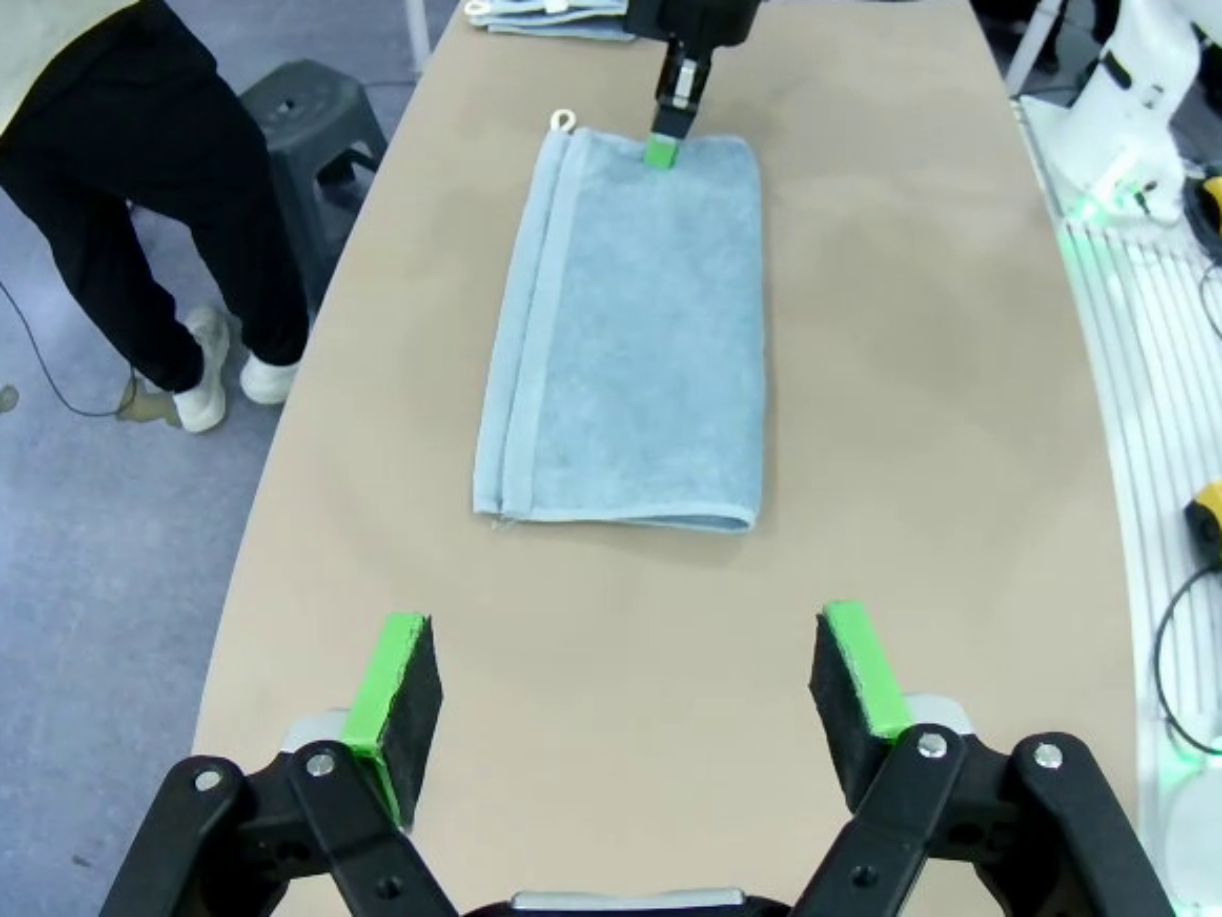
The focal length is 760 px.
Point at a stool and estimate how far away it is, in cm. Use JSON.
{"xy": [312, 112], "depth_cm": 126.7}
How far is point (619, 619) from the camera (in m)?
0.432
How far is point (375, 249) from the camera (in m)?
0.552
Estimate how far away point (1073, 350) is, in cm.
54.0
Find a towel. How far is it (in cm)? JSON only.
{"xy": [623, 402], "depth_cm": 49.3}
